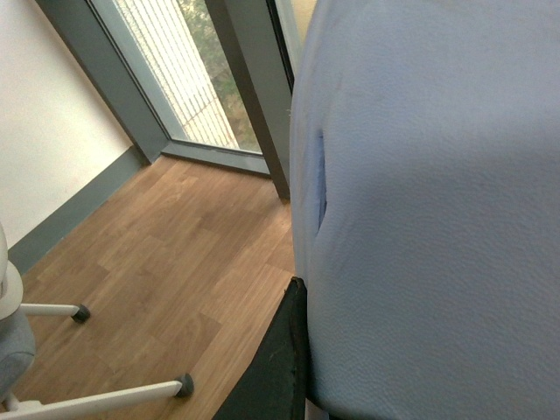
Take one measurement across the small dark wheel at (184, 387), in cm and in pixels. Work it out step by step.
Actual span ≈ 4.4 cm
Edge pixels: (184, 396), (185, 375)
Span in pixels = √((185 − 184)² + (396 − 375)²) = 21 px
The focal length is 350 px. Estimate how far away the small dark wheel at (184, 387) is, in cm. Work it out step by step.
Distance = focal length × actual span / span in pixels = 350 × 4.4 / 21 = 73.3 cm
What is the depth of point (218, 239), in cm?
110.3
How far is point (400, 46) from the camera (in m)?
0.067
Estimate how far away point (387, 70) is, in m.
0.066
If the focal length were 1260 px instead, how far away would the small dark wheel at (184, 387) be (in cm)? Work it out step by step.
Distance = focal length × actual span / span in pixels = 1260 × 4.4 / 21 = 264.0 cm
